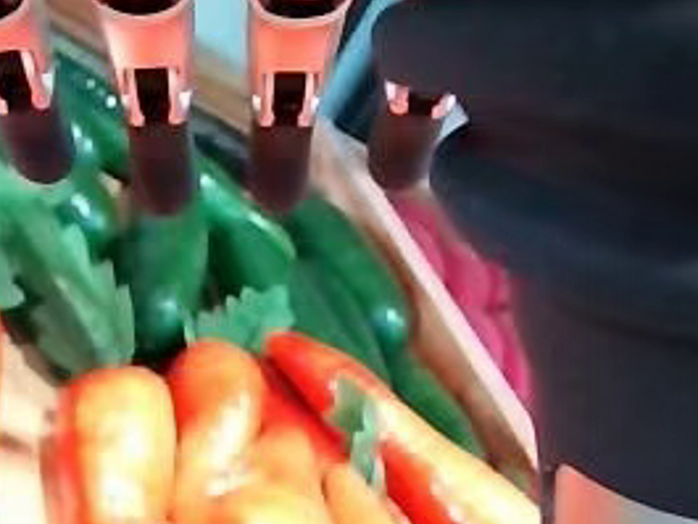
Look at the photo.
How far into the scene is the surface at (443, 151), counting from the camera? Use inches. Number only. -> 2.9
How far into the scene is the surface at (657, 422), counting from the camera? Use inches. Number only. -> 2.8
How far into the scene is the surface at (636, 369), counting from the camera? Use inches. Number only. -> 2.7
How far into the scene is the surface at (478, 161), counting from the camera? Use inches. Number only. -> 2.8
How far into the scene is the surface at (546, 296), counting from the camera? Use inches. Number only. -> 2.8
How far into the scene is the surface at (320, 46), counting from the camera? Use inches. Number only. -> 5.8
